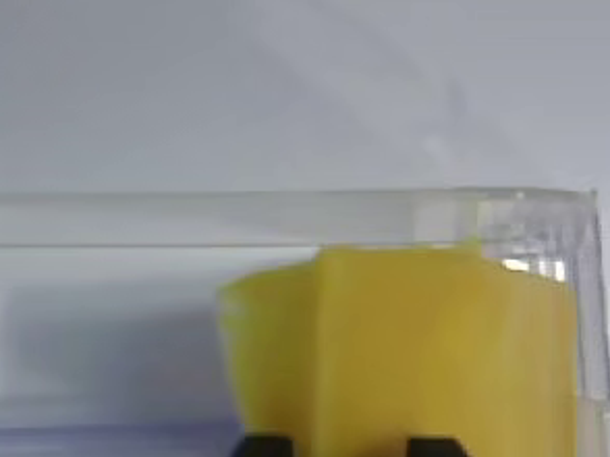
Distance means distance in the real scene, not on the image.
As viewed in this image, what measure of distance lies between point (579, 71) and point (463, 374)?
0.10 meters

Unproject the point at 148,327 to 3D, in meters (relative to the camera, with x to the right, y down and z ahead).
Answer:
(-0.032, 0.020, 0.211)

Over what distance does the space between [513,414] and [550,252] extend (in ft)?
0.23

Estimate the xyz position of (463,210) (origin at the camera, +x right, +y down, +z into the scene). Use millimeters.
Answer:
(32, -4, 204)

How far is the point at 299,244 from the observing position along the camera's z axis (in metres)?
0.21

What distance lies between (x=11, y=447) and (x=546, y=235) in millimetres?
118

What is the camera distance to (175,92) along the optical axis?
0.705 ft

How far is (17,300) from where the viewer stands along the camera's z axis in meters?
0.21

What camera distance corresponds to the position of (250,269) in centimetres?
21.0

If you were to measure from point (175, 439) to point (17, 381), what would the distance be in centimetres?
3.5

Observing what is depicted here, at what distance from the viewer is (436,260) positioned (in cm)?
13.3

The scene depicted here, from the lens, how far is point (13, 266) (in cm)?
21.6

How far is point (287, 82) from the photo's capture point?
8.35 inches

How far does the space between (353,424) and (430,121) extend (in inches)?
3.85

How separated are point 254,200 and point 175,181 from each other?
17mm

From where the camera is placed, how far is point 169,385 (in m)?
0.21

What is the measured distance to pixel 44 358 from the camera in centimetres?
21.3

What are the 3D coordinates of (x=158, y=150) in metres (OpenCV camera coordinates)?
(-0.030, -0.016, 0.214)
